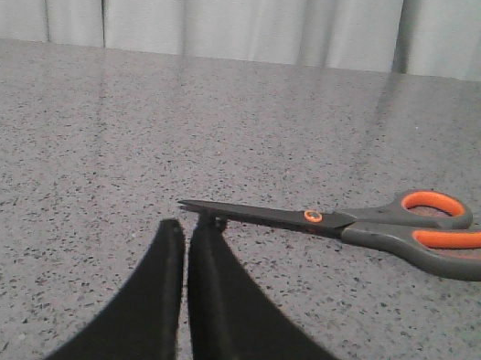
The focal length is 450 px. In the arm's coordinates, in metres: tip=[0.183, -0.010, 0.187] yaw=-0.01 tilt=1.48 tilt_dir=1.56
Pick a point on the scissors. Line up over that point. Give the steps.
Scissors: at (392, 228)
Going straight down, the gripper lands: below the image
Offset right in the image ≈ 0.130 m
Offset up in the image ≈ 0.122 m
Image right, in the arm's axes = (cos(yaw), sin(yaw)) = (cos(-0.01), sin(-0.01)) = (1.000, -0.010)
Image up, in the arm's axes = (-sin(yaw), cos(yaw)) = (0.010, 1.000)
Move = offset right · image right + offset up · image up = 0.130 · (1.000, -0.010) + 0.122 · (0.010, 1.000) = (0.131, 0.121) m
Target = tip + move = (0.183, -0.010) + (0.131, 0.121) = (0.314, 0.111) m
Distance to move = √(0.131² + 0.121²) = 0.178 m
Lined up before moving (within 0.02 m)? 0.178 ≥ 0.02, so no
